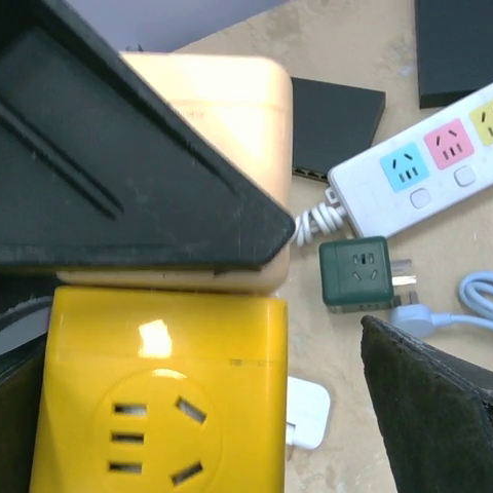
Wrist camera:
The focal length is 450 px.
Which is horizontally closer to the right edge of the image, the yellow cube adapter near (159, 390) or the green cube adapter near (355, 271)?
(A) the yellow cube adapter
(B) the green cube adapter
(B)
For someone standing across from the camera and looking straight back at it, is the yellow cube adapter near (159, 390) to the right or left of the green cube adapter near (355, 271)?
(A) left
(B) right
(B)
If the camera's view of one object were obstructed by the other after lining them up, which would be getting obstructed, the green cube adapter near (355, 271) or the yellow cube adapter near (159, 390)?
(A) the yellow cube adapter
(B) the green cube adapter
(B)
